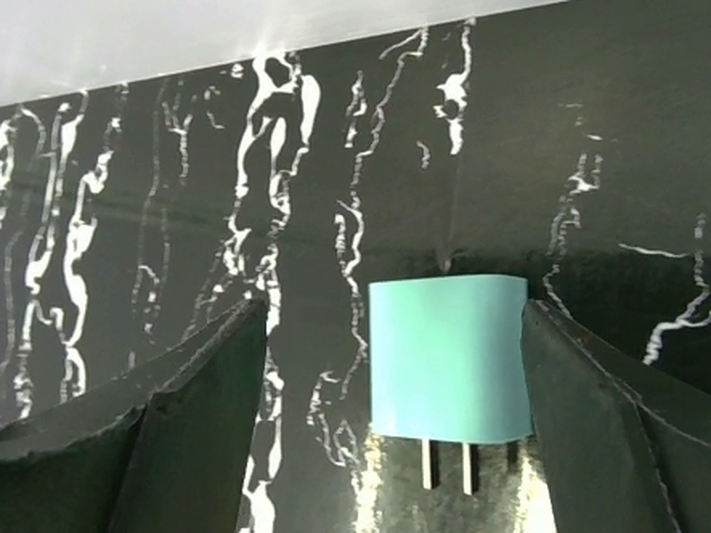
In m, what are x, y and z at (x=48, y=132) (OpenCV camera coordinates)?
(-0.174, -0.077, 0.364)

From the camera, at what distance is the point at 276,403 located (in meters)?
0.23

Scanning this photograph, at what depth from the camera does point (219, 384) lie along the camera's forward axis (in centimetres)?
11.3

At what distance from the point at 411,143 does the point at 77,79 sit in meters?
0.21

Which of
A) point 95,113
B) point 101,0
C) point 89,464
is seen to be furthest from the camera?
point 95,113

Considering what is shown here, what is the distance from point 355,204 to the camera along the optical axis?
0.22m

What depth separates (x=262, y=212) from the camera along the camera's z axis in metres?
0.25

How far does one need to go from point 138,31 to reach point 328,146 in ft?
0.30

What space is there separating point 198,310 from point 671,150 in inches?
7.46

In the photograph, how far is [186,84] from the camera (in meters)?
0.29

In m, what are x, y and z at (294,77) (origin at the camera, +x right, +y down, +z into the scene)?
(-0.024, -0.074, 0.244)

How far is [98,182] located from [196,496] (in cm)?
25.8

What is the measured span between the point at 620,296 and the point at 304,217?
11.7 cm

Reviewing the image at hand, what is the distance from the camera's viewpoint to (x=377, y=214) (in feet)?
0.70

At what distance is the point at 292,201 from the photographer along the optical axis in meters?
0.24

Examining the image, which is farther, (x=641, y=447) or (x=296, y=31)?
(x=296, y=31)

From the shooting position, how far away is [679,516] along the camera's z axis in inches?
2.60

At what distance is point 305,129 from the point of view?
9.34 inches

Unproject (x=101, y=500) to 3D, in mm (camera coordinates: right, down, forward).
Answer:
(-27, 25, 71)

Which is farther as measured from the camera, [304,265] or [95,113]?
[95,113]

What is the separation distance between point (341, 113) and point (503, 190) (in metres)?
0.07

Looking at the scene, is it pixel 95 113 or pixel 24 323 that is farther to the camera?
pixel 24 323

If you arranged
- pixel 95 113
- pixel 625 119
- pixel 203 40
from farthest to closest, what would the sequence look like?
pixel 95 113 > pixel 203 40 > pixel 625 119
